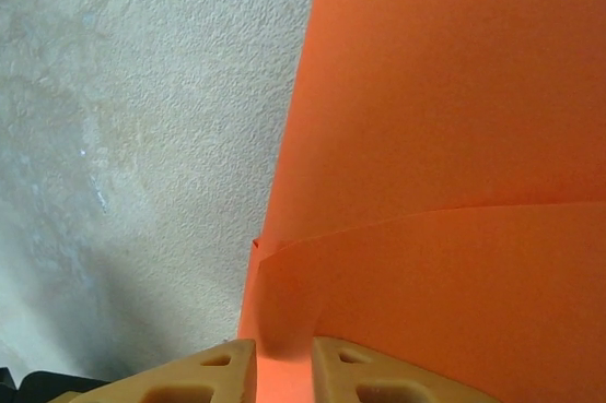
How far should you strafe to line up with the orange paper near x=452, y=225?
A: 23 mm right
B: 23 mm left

A

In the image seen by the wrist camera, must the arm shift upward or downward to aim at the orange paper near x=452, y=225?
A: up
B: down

A

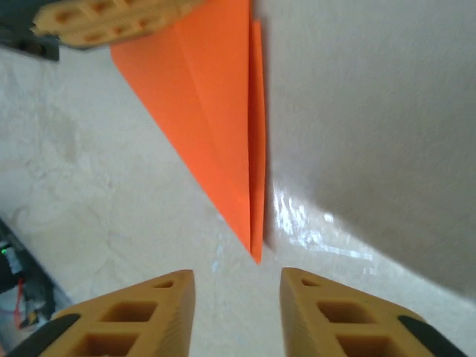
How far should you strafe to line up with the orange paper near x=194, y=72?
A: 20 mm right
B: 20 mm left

B

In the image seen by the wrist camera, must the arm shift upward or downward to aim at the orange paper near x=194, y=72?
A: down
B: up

B

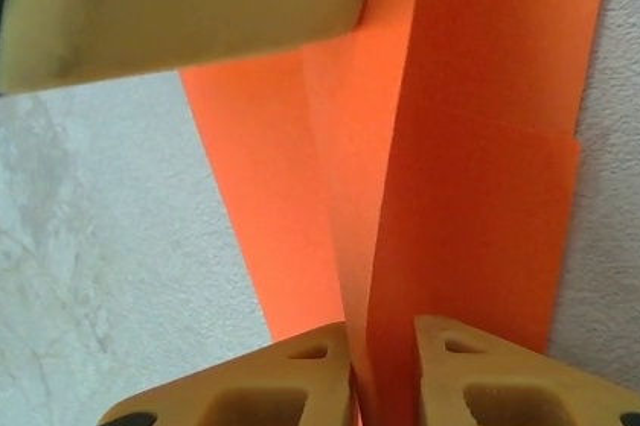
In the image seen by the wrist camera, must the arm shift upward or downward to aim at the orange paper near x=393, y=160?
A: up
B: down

A

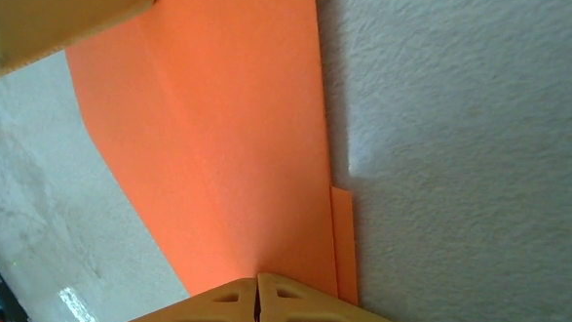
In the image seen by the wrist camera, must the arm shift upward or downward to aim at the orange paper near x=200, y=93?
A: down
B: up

B

